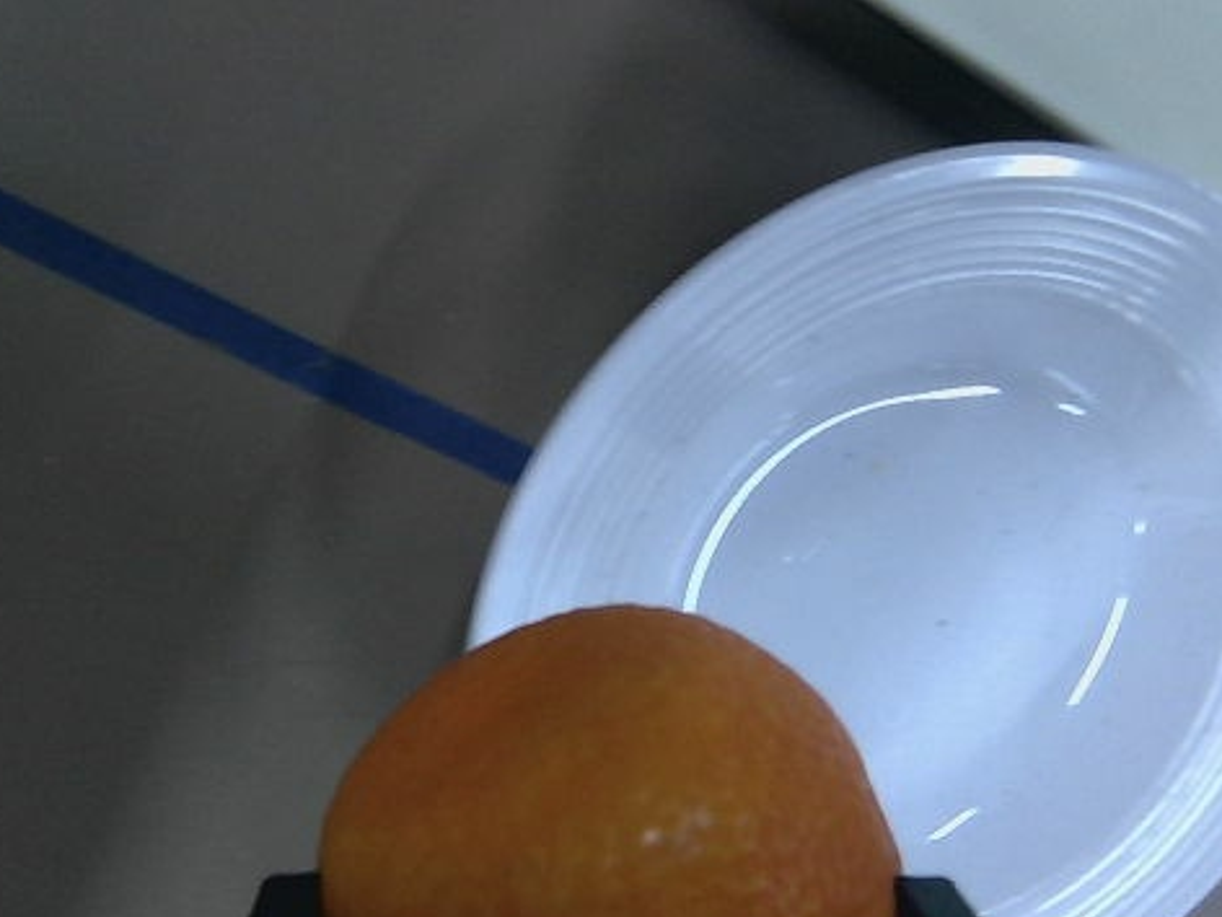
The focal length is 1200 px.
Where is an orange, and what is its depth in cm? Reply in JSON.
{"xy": [612, 856], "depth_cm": 13.2}
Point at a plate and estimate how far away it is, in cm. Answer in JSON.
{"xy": [969, 436], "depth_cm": 27.3}
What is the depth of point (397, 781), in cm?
14.6
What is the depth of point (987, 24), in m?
0.255
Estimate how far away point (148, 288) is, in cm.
23.3
